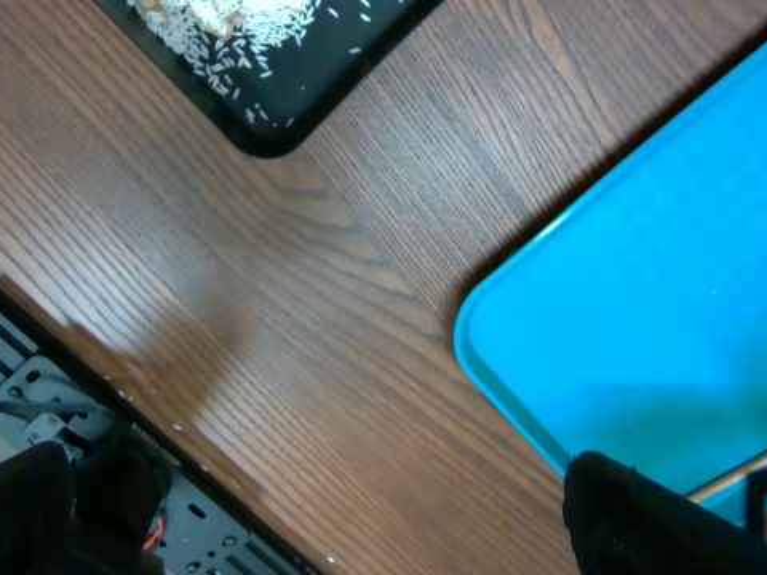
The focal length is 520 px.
Q: What about the black tray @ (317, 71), within 60 cm of the jaw tips?
A: Yep
